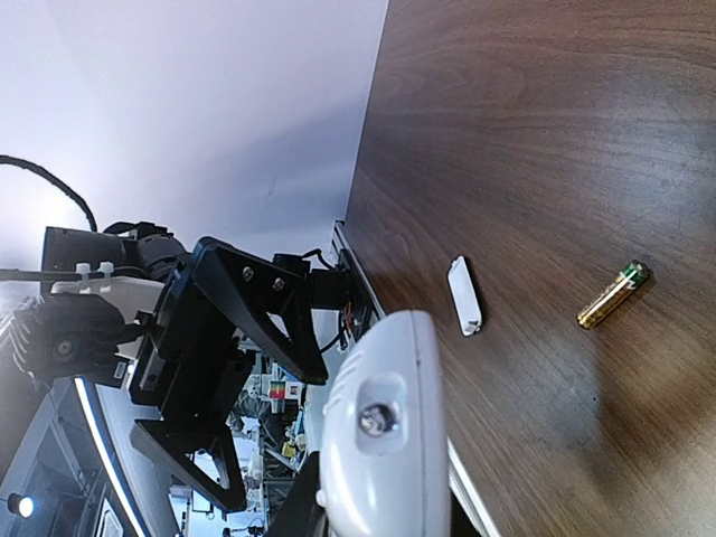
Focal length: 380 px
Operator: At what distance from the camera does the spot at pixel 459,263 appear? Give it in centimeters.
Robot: Depth: 29.3 cm.
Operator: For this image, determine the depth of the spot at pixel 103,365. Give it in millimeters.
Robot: I'd estimate 158 mm.
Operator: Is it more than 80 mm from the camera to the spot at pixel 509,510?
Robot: Yes
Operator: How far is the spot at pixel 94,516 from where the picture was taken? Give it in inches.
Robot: The camera is 118.0 in from the spot at pixel 94,516.
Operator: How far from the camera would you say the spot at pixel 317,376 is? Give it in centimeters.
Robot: Somewhere near 15.1 cm.
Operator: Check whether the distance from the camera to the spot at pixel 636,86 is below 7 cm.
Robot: No
